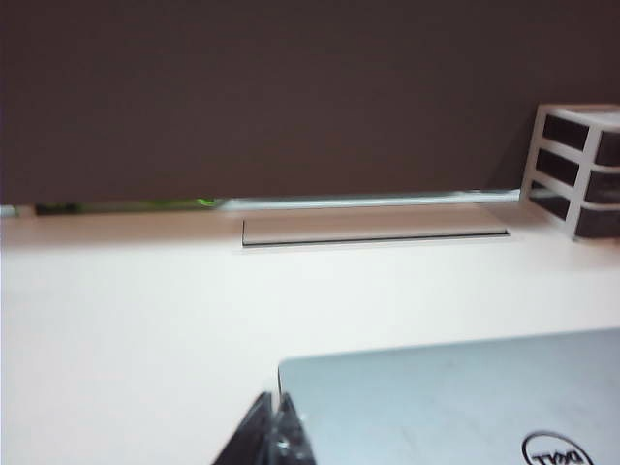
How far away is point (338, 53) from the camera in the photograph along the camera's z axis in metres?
0.601

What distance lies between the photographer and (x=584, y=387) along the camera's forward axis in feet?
1.050

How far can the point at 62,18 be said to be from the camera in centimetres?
54.3

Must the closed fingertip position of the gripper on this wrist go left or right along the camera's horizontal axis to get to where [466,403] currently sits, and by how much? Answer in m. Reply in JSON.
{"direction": "right", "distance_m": 0.111}

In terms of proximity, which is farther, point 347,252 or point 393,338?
point 347,252

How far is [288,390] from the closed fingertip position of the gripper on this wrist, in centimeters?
23.0

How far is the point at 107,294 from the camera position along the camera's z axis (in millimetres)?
463

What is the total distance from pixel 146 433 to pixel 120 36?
1.582 ft

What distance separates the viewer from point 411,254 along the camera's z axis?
22.02 inches

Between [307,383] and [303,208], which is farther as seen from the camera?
[303,208]

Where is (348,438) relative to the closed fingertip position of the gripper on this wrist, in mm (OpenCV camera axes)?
(28, 90, 181)

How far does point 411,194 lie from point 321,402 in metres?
0.482

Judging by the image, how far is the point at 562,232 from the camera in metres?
0.626

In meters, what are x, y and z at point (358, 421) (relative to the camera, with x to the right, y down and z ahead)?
(0.027, 0.123, 0.289)

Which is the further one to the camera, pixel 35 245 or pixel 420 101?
pixel 420 101

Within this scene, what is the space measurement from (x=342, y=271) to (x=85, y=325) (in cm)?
27.0

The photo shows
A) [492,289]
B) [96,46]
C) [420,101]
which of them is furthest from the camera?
[420,101]

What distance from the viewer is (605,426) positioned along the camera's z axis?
0.288 meters

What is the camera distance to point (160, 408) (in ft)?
1.066

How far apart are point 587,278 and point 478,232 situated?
0.496 ft

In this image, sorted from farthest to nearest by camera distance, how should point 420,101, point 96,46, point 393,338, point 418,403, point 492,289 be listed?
point 420,101 > point 96,46 > point 492,289 > point 393,338 > point 418,403

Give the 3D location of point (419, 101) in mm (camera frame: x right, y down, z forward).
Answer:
(149, -194, 646)

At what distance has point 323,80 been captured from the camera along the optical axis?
24.23 inches

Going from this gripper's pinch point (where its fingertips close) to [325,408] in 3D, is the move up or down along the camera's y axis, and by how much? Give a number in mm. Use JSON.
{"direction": "down", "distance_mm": 80}

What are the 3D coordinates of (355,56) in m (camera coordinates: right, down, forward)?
(0.050, -0.243, 0.605)

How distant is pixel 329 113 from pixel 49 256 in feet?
1.347

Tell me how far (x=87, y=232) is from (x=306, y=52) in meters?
0.385
